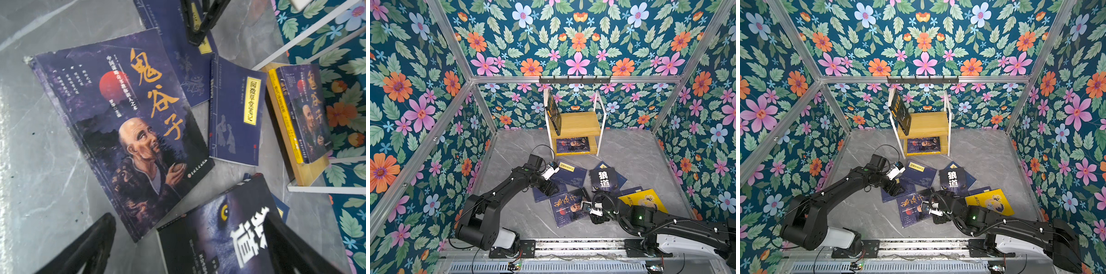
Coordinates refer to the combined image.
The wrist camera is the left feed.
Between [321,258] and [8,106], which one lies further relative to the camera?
[8,106]

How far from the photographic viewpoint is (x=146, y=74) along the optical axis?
21.2 centimetres

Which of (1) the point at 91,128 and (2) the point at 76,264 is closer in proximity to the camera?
(2) the point at 76,264

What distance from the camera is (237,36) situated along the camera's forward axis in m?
0.39

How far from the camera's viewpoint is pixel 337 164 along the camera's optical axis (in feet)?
1.60

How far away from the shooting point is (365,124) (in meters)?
0.43

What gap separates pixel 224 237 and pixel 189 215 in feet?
0.21

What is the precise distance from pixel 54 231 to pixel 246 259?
246 mm

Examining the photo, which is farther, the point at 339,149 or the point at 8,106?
the point at 339,149

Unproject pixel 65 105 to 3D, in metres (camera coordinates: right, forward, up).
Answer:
(-0.122, 0.163, 0.032)

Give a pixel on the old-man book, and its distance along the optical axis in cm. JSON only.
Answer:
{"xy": [124, 133], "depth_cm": 18.9}

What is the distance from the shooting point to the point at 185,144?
0.23m

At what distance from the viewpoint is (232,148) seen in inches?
10.90

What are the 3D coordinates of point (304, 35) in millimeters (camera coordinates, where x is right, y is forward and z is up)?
(232, 283, 183)

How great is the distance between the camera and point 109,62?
191mm

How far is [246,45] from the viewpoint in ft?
1.32

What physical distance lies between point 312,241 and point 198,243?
36.4 centimetres

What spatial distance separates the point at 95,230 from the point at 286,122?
0.39 meters
